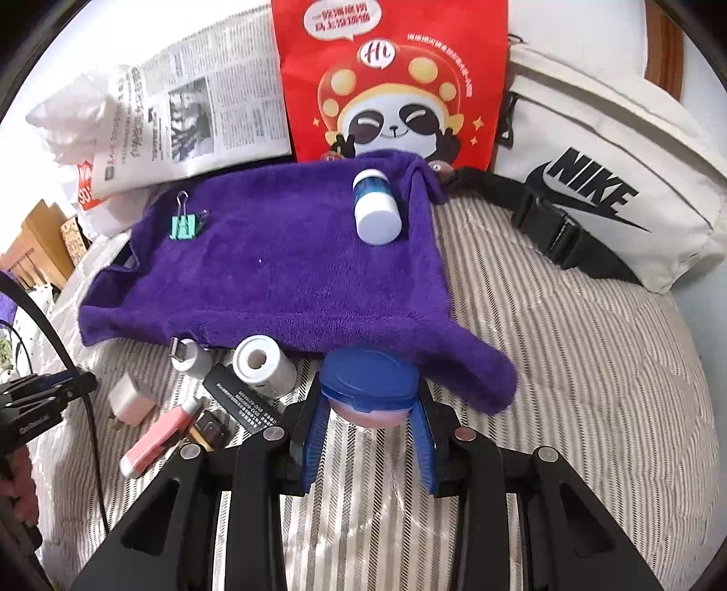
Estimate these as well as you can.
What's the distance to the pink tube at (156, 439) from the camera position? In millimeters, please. ~126 mm
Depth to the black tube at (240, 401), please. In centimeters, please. ~14.5 cm
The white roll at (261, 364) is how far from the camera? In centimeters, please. ~14.8 cm
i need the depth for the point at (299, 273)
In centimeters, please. ~21.6 cm
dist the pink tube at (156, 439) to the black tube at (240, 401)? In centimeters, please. ~7.2 cm
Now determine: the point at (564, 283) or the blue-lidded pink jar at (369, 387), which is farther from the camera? the point at (564, 283)
